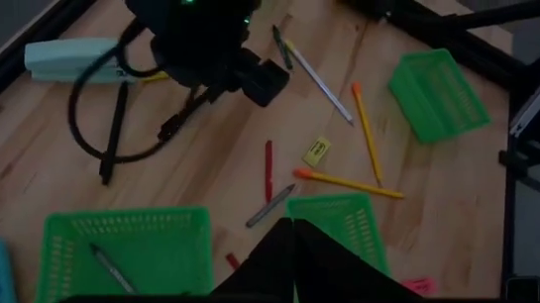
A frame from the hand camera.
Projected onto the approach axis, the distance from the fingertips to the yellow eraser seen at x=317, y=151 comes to 35.6 cm.
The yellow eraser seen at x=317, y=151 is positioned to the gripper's right.
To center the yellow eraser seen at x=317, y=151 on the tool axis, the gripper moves 6.1 cm right and 6.4 cm down.
